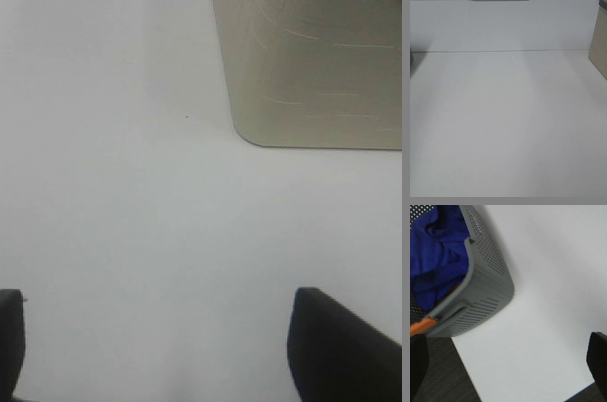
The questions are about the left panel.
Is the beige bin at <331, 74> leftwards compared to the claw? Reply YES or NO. NO
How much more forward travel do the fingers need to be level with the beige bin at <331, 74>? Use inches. 10.6 in
